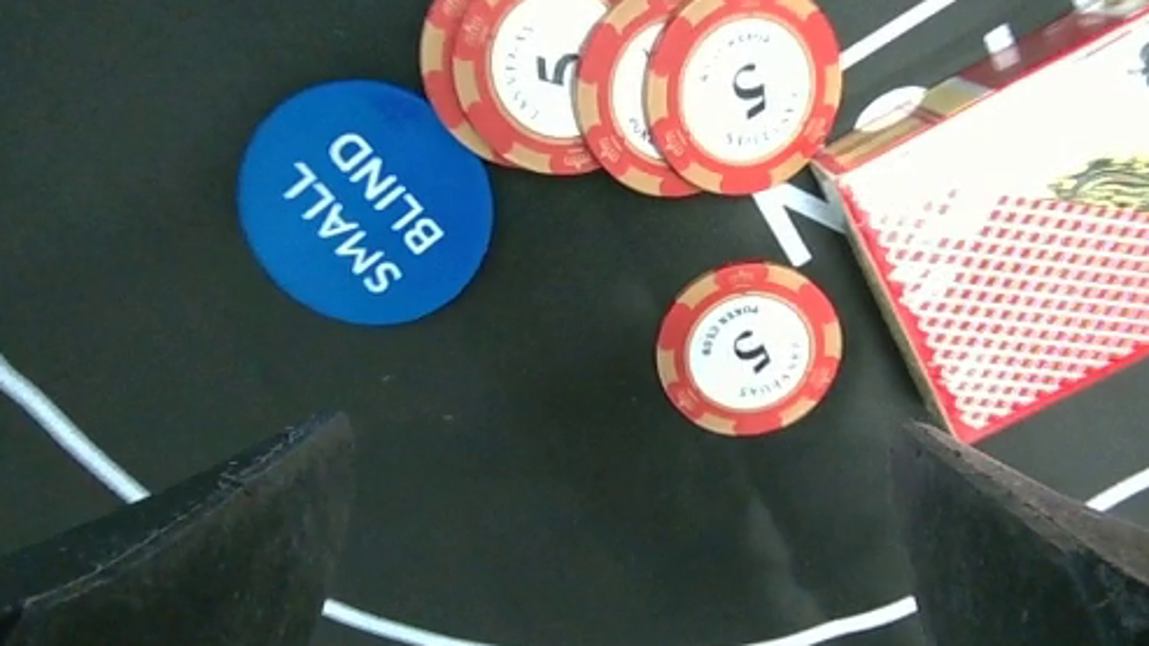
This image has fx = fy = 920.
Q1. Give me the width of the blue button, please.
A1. 4.9 centimetres

